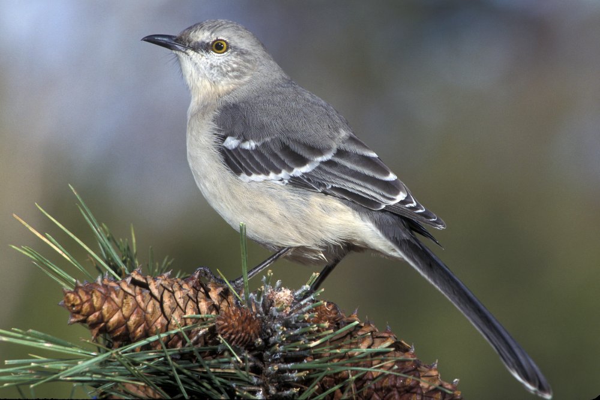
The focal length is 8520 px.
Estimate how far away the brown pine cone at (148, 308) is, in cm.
298.1
